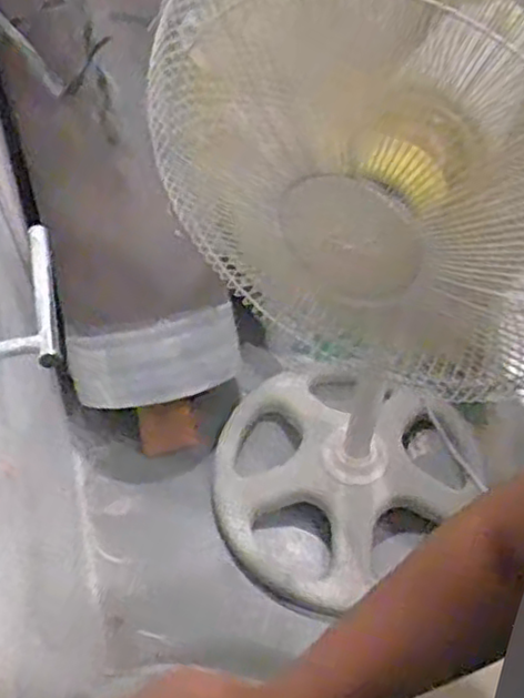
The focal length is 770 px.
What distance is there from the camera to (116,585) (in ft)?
3.645

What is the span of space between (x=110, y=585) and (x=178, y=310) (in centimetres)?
41.0

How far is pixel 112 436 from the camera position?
122.1cm

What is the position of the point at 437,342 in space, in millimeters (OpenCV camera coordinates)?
(140, -5, 617)

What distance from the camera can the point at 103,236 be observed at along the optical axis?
1096mm

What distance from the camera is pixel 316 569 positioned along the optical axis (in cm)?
111.6

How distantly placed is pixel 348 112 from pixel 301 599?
73.9cm

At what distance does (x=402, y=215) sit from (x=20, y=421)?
2.684 ft

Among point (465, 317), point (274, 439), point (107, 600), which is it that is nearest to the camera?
point (465, 317)

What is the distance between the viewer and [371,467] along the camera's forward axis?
1102mm

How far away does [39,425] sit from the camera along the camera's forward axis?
1184 millimetres

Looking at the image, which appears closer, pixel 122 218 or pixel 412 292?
pixel 412 292

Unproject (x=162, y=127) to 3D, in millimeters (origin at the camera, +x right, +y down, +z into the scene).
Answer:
(-82, -183, 637)

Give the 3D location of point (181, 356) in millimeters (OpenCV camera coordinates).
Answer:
(-120, 12, 1146)

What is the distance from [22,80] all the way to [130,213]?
0.220 m

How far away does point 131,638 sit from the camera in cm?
105.0

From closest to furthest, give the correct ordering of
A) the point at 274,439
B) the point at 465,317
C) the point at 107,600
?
the point at 465,317 < the point at 107,600 < the point at 274,439

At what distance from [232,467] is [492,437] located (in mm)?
415

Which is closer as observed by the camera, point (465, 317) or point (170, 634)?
point (465, 317)

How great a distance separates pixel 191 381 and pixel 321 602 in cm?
36.9

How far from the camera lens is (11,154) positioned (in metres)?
1.046

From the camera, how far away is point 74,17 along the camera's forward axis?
96.3cm
